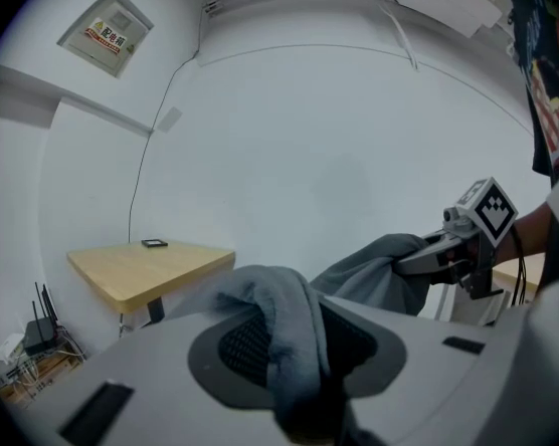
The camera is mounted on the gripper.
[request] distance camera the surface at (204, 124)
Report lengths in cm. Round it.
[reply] approximately 82 cm
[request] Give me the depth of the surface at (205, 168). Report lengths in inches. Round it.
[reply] approximately 33 in
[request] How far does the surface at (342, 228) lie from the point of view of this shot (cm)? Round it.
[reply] approximately 70 cm
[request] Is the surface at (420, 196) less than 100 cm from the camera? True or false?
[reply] true
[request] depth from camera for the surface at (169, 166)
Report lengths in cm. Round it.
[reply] approximately 88 cm
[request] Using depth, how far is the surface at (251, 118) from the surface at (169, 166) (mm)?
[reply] approximately 636 mm
